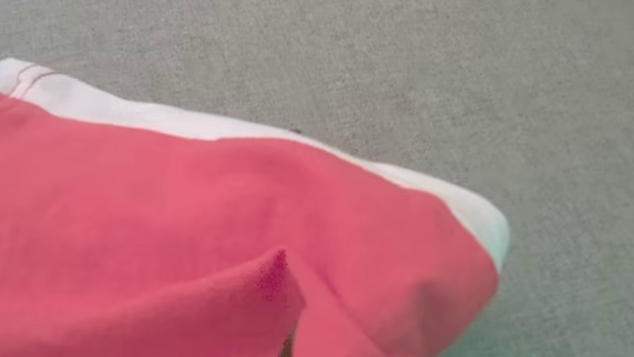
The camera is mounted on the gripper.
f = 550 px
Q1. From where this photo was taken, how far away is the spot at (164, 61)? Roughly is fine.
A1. The depth at the spot at (164, 61) is 22cm.

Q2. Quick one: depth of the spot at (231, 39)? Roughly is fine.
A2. As far as I can tell, the spot at (231, 39) is 23cm from the camera.

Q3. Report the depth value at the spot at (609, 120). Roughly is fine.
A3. Along the camera's viewing axis, the spot at (609, 120) is 21cm out.

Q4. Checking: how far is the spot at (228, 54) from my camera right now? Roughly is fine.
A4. Along the camera's viewing axis, the spot at (228, 54) is 23cm out.

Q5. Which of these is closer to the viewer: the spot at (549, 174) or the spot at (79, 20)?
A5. The spot at (549, 174) and the spot at (79, 20) differ in depth, and the closer of them is the spot at (549, 174).

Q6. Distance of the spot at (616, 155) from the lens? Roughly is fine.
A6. The camera sees the spot at (616, 155) at a depth of 20cm.

